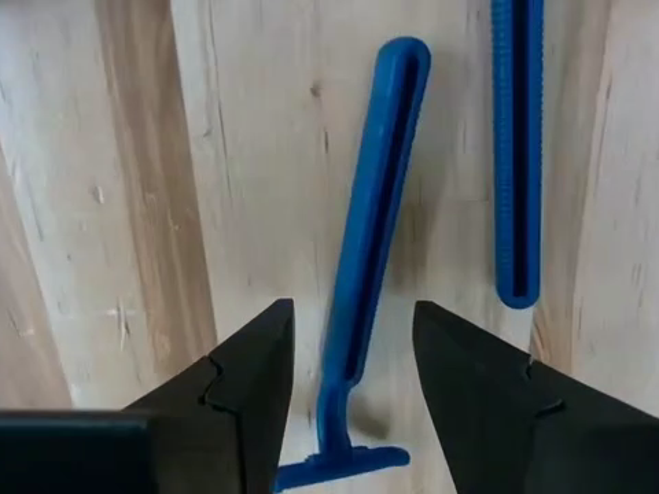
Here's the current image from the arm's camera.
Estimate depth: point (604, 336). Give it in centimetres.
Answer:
The depth is 12.9 centimetres.
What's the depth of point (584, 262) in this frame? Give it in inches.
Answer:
The camera is 4.8 inches from point (584, 262).
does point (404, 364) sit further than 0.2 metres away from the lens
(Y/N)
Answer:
N
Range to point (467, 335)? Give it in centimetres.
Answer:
8.5 centimetres, roughly.
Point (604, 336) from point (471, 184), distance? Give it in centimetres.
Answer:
They're about 6.3 centimetres apart.
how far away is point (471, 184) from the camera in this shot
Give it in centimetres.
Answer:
11.1 centimetres, roughly.
